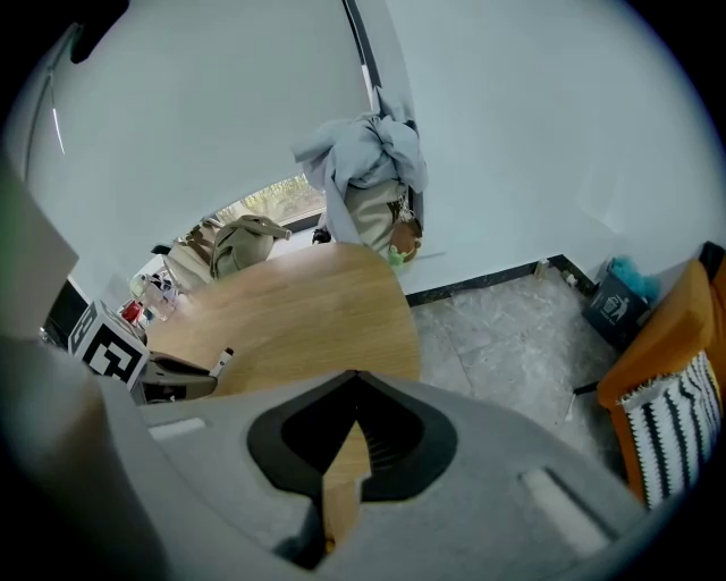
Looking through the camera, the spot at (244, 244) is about 0.47 metres away.
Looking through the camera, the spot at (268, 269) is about 0.43 metres away.
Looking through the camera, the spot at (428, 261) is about 0.60 metres away.
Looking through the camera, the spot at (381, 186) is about 0.36 metres away.
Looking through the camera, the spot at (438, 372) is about 0.54 metres away.
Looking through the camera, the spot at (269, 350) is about 0.24 metres away.
